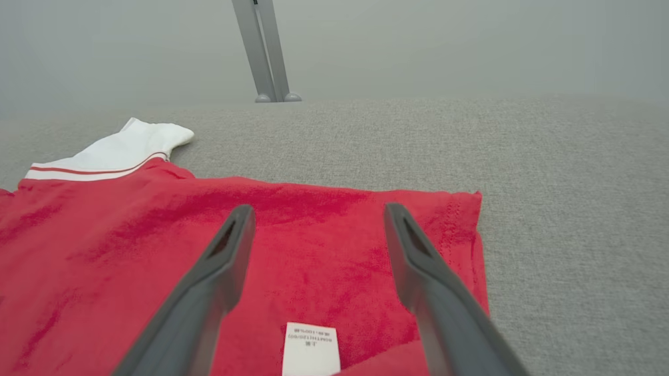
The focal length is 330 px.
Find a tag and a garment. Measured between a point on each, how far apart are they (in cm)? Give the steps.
Tag: at (311, 349), depth ≈ 15.6 cm
Garment: at (83, 244), depth ≈ 23.7 cm
Offset in the image plane ≈ 16.8 cm
Depth offset = 23.7 − 15.6 = 8.1 cm
Distance = √(offset in the image plane² + depth offset²) = √(16.8² + 8.1²) = 18.7 cm
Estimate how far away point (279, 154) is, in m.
0.310
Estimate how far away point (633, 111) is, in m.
0.311
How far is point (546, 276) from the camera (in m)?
0.185
